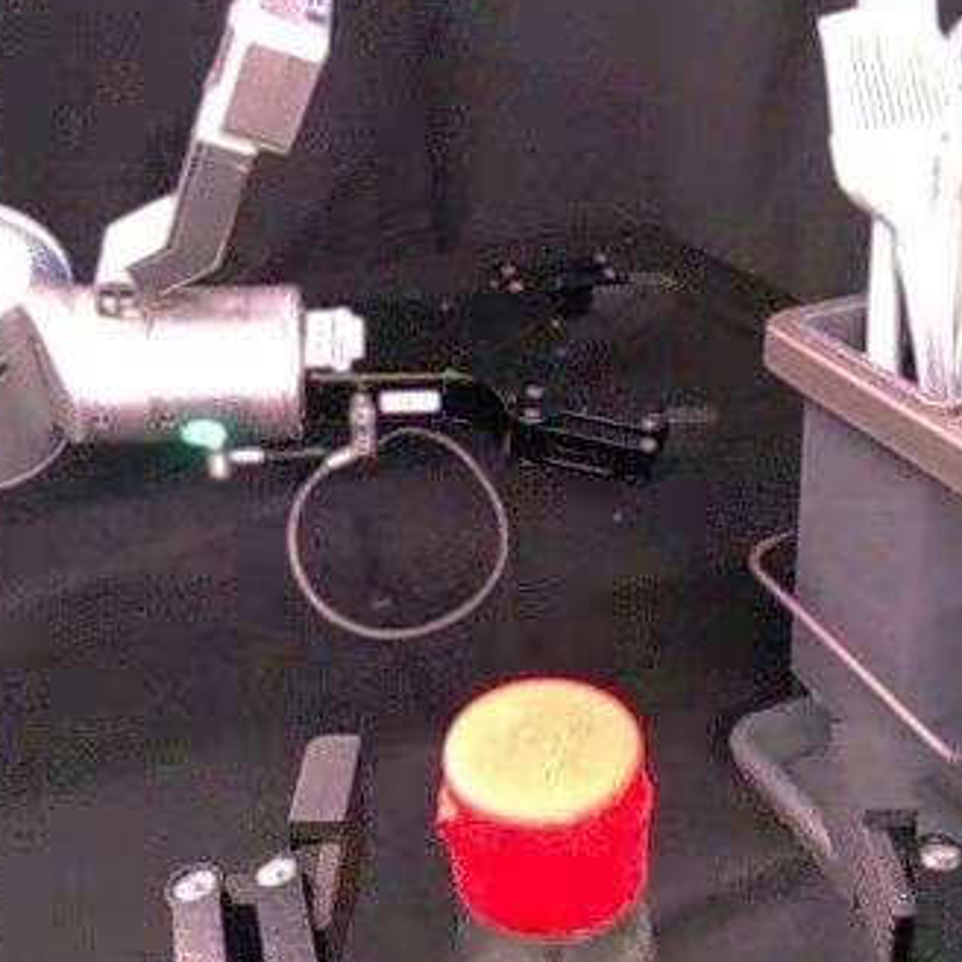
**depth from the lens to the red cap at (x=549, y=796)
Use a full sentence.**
From the lens, the red cap at (x=549, y=796) is about 15.4 cm away.

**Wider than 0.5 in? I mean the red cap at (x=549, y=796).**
yep

